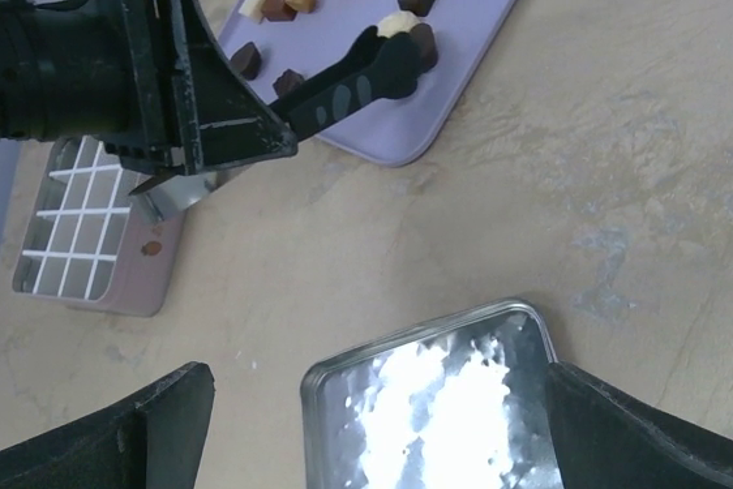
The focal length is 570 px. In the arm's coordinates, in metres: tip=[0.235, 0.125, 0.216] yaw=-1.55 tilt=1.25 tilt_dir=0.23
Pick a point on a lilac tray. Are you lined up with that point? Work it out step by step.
Lilac tray: at (386, 133)
Where the gripper would land, going straight down: (576, 434)
Gap right in the picture ≈ -0.119 m
Gap up in the picture ≈ 0.236 m
Picture right, in the arm's axes = (cos(yaw), sin(yaw)) = (cos(-1.55), sin(-1.55)) = (0.021, -1.000)
Picture up, in the arm's axes = (-sin(yaw), cos(yaw)) = (1.000, 0.021)
Move = gap right × picture right + gap up × picture up = -0.119 × (0.021, -1.000) + 0.236 × (1.000, 0.021) = (0.234, 0.124) m
Target = tip + move = (0.235, 0.125) + (0.234, 0.124) = (0.469, 0.249) m
Distance to move = √(0.234² + 0.124²) = 0.265 m
Lined up (within 0.02 m)? 0.265 ≥ 0.02, so no
